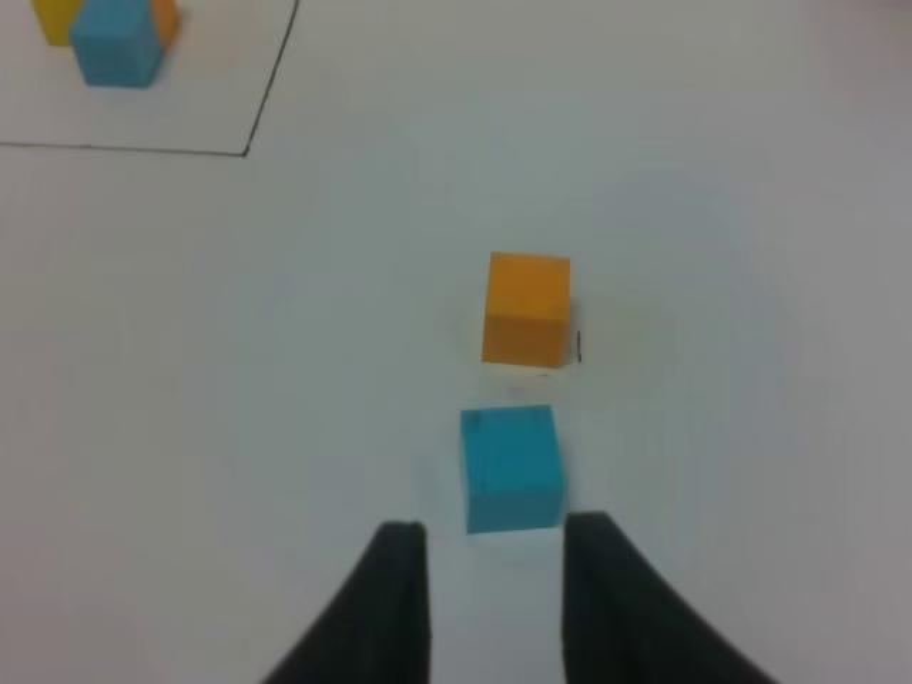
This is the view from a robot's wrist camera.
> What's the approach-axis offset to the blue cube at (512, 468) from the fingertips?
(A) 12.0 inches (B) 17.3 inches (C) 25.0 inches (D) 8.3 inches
D
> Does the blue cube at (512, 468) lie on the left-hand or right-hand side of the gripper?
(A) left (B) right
B
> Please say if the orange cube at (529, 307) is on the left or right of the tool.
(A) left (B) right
B
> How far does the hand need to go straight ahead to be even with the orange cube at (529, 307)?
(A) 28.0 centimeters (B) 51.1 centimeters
A
